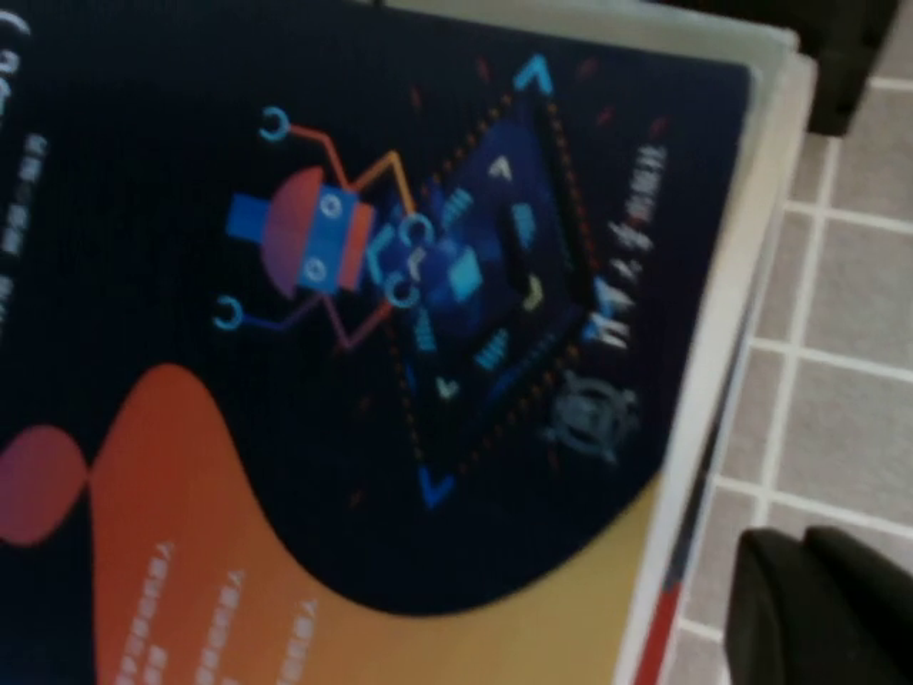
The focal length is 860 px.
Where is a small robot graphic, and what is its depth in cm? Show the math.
Pixel: (321, 230)
Edges: (229, 213), (373, 254)
Size in the image = sqrt((373 - 229)**2 + (254 - 213)**2) = 150 px
Real size ~ 3.0 cm
Depth = focal length * real size / size in the image = 860 * 3.0 / 150 = 17.2 cm
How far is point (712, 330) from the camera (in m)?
0.206
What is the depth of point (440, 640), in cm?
15.6
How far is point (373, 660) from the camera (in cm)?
15.8
